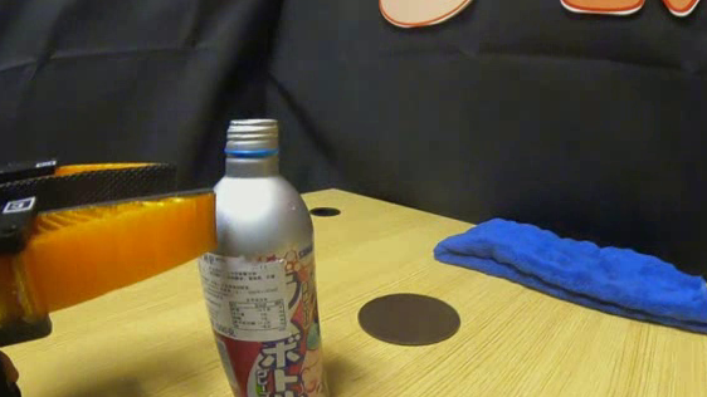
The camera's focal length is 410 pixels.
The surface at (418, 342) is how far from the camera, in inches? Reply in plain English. The surface at (418, 342) has a depth from the camera of 12.6 inches.
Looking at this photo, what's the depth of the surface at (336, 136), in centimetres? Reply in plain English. The surface at (336, 136) appears at a camera distance of 91.0 centimetres.
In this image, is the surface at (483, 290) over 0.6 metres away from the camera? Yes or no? no
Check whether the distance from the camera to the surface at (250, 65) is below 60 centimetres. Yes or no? no
